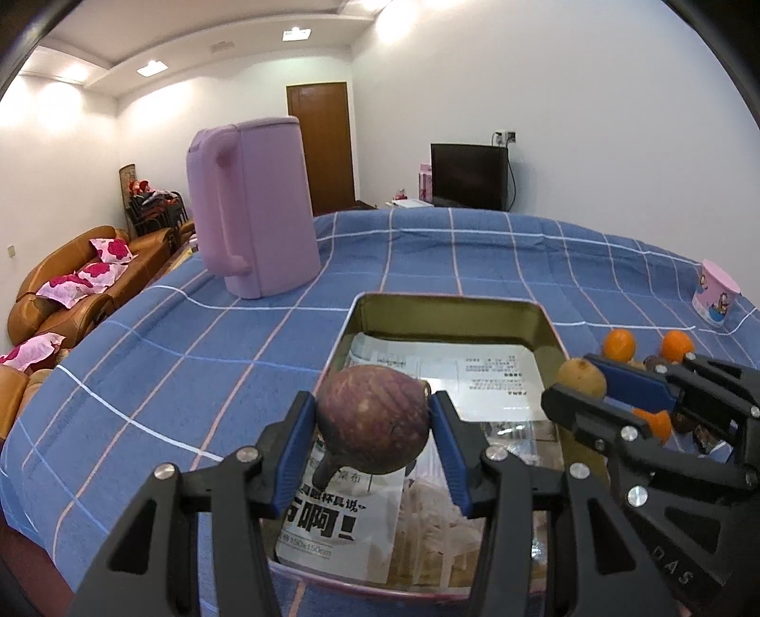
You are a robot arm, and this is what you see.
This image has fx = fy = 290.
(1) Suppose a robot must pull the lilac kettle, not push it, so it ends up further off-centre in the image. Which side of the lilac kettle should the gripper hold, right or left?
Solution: left
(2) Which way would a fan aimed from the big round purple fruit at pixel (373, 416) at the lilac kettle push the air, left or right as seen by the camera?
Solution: left
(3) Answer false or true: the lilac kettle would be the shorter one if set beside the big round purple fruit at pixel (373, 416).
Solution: false
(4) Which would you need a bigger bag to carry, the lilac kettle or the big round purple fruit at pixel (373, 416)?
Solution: the lilac kettle
